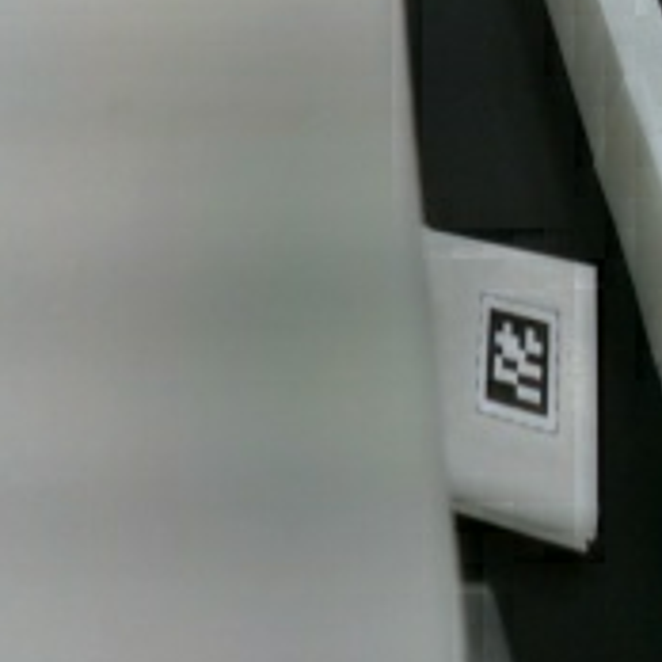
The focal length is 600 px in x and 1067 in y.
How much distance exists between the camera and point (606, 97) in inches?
8.93

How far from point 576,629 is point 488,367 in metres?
0.054

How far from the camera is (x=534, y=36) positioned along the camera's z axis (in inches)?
10.06

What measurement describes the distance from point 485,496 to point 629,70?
0.325 feet

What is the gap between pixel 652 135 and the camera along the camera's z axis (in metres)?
0.207

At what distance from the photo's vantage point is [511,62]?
253 mm

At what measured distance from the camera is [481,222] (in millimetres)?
234

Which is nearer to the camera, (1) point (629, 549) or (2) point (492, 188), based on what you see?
(1) point (629, 549)

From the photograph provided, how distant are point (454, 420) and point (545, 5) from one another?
121mm

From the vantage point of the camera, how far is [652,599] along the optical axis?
0.198 metres

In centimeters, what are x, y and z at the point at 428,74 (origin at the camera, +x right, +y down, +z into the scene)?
(4.1, -6.1, 25.3)

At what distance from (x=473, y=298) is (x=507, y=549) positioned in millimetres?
49

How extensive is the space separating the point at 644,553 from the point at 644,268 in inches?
2.21

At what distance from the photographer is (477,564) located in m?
0.203

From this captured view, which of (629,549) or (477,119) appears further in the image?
(477,119)

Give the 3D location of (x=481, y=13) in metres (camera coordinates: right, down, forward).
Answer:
(0.064, -0.077, 0.260)

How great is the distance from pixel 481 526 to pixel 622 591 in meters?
0.045

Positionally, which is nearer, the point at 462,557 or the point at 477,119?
the point at 462,557

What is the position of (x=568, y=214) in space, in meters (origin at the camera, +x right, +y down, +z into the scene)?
(0.091, -0.025, 0.234)

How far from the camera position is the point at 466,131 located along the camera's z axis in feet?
0.804

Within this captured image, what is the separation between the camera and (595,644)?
196mm
